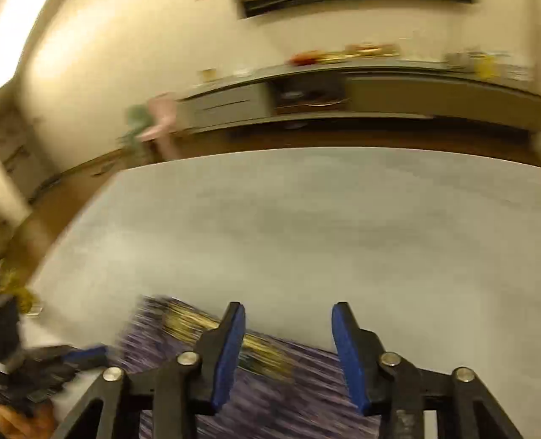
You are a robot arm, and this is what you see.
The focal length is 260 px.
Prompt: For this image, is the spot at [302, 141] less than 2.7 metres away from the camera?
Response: Yes

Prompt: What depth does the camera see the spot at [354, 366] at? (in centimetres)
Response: Around 7.3 centimetres

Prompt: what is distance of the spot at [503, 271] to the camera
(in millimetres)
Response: Around 181 millimetres

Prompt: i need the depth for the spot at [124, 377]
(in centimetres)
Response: Around 6.3 centimetres

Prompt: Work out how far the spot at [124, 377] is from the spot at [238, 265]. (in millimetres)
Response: Around 239 millimetres

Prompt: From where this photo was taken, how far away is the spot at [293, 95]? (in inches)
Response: Around 57.9 inches

